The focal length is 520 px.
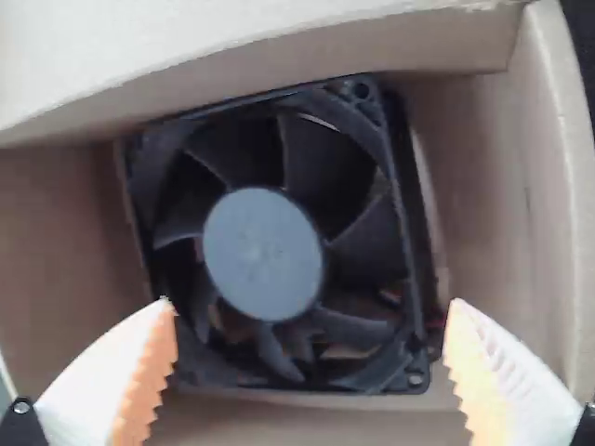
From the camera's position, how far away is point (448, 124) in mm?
163

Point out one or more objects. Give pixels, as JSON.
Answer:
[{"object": "square black cooling fan", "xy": [262, 254]}, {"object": "cardboard box", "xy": [548, 186]}]

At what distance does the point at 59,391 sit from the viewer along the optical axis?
0.316ft

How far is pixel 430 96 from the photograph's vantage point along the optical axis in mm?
163

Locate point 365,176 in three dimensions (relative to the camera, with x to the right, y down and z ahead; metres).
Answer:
(0.020, -0.019, 0.164)

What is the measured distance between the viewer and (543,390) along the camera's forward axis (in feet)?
0.317

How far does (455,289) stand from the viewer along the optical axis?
173 millimetres

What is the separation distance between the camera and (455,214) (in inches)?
6.63

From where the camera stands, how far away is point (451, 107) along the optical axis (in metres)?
0.161

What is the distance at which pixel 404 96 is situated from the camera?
0.166 meters
